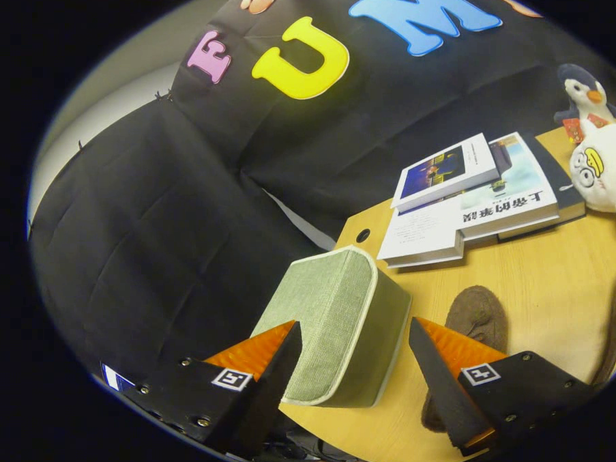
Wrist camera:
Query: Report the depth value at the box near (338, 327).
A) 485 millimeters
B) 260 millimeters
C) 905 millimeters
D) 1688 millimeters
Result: B
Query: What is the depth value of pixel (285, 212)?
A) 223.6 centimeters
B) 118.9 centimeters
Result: B
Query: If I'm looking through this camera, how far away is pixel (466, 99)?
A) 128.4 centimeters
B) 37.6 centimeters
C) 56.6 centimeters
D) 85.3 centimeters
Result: B
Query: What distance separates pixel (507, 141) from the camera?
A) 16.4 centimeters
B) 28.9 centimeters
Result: B
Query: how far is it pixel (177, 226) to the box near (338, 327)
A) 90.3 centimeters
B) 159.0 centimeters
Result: A
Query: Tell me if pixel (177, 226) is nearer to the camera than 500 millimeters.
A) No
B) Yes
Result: A
